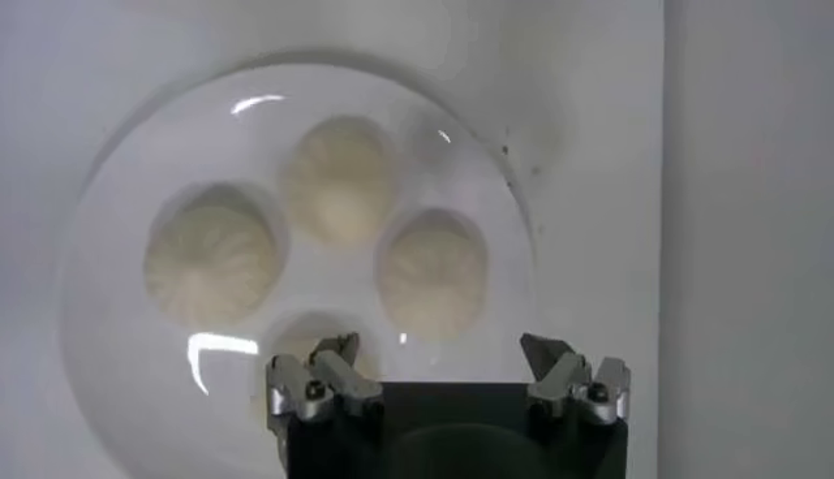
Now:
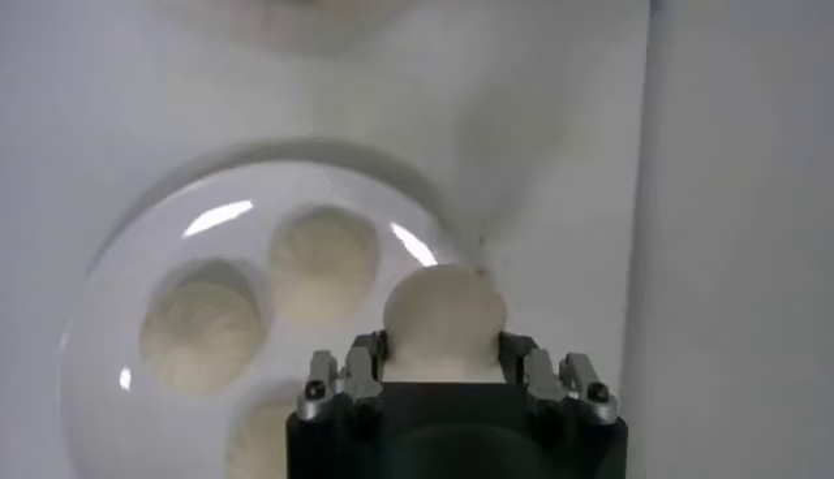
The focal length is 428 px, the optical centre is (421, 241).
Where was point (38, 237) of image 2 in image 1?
[15, 164]
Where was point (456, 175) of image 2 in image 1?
[480, 77]
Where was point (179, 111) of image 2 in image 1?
[163, 13]
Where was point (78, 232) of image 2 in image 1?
[62, 156]
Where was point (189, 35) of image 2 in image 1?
out of view
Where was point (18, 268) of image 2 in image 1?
out of view
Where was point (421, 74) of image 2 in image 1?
out of view
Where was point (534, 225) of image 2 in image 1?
[568, 131]
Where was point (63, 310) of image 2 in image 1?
[54, 245]
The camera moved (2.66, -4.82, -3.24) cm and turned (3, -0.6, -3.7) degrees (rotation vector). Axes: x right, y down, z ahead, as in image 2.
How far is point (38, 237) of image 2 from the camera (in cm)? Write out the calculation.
Same point in image 1: (15, 164)
Lens distortion: small
Without the rotation = (15, 164) rotated by (-3, 0.6, 3.7) degrees = (32, 162)
Parallax in y = 162 - 237 = -75 px
Pixels from centre = 162 - 241 = -79 px
Depth = (focal length × move down - pixels from centre × move ahead) / parallax = (428 × (-4.82) - (-79) × (-3.24)) / (-75) = (-2062.96 - 255.96) / (-75) = -2318.92 / (-75) = 30.9 cm
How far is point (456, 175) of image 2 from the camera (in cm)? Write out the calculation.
Same point in image 1: (480, 77)
Lens distortion: small
Without the rotation = (480, 77) rotated by (-3, 0.6, 3.7) degrees = (493, 106)
Parallax in y = 106 - 175 = -69 px
Pixels from centre = 106 - 241 = -135 px
Depth = (focal length × move down - pixels from centre × move ahead) / parallax = (428 × (-4.82) - (-135) × (-3.24)) / (-69) = (-2062.96 - 437.4) / (-69) = -2500.36 / (-69) = 36.2 cm
